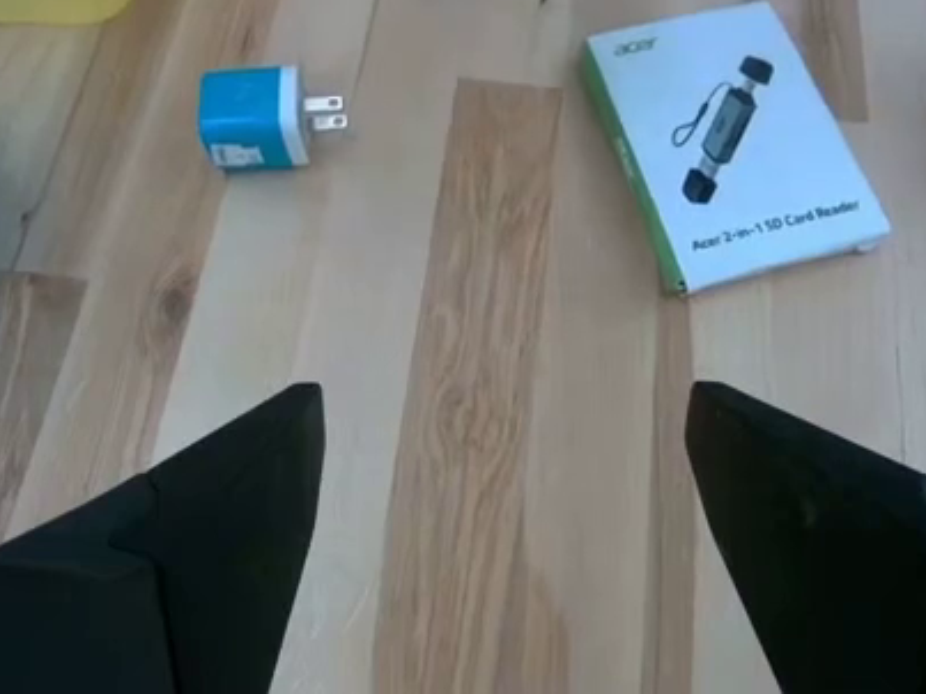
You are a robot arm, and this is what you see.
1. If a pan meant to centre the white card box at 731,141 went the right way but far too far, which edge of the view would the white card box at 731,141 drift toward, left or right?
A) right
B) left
B) left
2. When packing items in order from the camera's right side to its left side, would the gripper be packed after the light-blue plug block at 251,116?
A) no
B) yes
A) no
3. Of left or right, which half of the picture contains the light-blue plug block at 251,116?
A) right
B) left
B) left
